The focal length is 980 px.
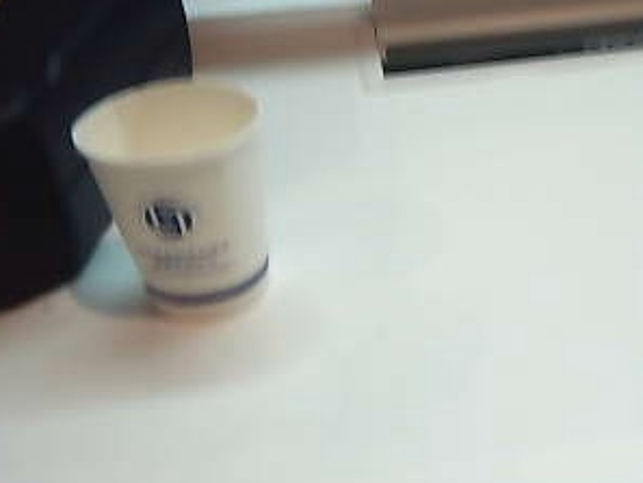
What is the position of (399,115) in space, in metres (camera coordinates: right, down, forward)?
(0.046, -0.075, 0.588)

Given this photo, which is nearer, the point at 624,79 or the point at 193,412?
the point at 193,412

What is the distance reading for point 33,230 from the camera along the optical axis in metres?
0.457

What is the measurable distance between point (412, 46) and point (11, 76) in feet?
0.968

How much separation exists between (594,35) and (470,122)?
0.494 ft

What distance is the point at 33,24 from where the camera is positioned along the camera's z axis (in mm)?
513

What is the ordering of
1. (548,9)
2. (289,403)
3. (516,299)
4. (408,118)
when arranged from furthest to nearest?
1. (548,9)
2. (408,118)
3. (516,299)
4. (289,403)

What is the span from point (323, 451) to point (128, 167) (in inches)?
5.14

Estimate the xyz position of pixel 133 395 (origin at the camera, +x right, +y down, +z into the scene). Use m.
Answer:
(-0.073, 0.061, 0.406)

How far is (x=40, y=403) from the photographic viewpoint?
0.411 metres

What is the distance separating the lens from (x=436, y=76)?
62.7 centimetres

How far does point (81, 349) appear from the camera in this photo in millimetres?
437

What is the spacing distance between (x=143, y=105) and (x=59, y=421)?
136 mm

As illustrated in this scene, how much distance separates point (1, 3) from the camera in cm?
54.8

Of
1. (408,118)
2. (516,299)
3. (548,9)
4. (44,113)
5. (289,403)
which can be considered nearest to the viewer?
(289,403)

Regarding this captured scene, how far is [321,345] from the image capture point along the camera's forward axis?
41.5 cm

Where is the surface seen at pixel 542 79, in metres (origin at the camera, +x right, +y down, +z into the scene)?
(0.138, -0.103, 0.608)

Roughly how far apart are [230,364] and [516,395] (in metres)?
0.119

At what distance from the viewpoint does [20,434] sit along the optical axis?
0.398 metres

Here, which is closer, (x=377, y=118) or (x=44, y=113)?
(x=44, y=113)

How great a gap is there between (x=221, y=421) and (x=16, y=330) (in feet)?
0.397

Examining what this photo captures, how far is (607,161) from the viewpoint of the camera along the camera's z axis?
51.0 cm
